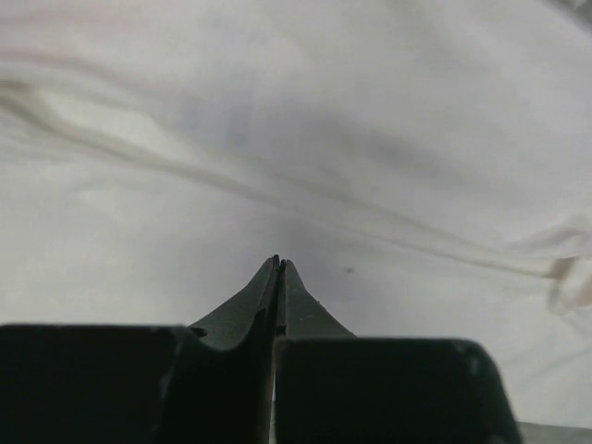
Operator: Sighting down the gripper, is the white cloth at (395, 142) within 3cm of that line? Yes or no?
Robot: no
